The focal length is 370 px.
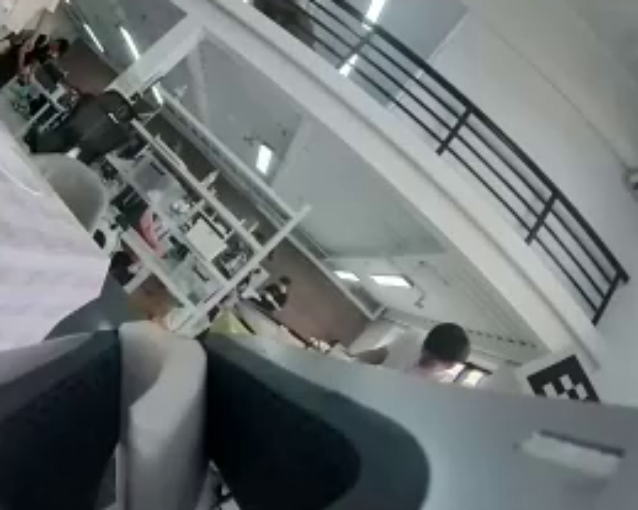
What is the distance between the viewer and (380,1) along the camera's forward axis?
13.196 ft

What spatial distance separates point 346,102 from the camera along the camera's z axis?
331.4 centimetres

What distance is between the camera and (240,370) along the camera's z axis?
3.84 inches

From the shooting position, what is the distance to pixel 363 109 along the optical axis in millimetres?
3336

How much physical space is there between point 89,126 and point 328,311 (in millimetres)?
4229

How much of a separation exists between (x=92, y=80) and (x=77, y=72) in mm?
296

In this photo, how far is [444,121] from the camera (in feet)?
12.62

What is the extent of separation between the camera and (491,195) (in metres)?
3.92

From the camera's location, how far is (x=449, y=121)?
390.0cm

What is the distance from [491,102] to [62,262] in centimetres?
452.4

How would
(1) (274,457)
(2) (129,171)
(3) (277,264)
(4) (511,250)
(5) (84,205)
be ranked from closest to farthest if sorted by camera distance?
(1) (274,457), (5) (84,205), (2) (129,171), (4) (511,250), (3) (277,264)

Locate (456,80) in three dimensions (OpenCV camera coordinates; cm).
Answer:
(159.4, -177.6, 392.1)

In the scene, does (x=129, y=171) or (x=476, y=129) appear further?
(x=476, y=129)

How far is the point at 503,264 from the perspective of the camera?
3624mm

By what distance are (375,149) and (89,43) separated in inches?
179.08

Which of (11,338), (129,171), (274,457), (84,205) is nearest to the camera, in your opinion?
(274,457)

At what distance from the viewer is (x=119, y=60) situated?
171.59 inches

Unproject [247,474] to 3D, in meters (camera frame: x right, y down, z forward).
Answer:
(-0.015, 0.059, 0.098)

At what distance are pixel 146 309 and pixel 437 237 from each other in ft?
9.13

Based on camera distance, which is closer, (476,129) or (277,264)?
(476,129)

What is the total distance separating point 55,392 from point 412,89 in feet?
14.09

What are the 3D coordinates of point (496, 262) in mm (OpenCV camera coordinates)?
(1623, 109, 3609)

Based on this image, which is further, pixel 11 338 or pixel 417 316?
pixel 417 316
